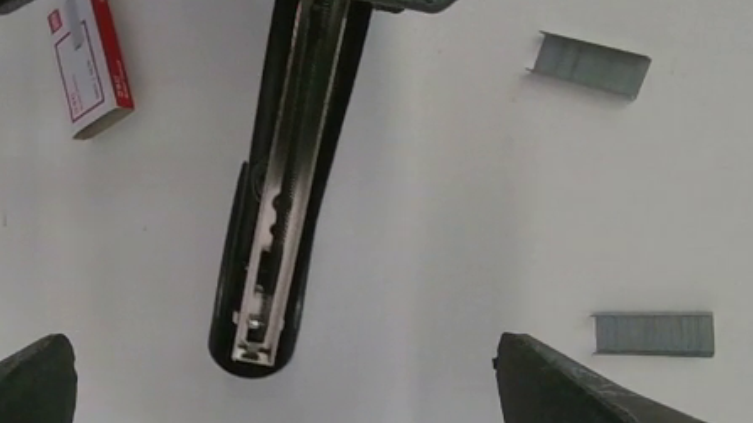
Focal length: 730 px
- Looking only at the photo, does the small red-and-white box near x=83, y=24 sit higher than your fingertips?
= Yes
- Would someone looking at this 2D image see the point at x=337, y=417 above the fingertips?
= No
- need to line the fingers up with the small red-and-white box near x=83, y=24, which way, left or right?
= left
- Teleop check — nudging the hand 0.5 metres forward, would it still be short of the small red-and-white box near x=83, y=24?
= No
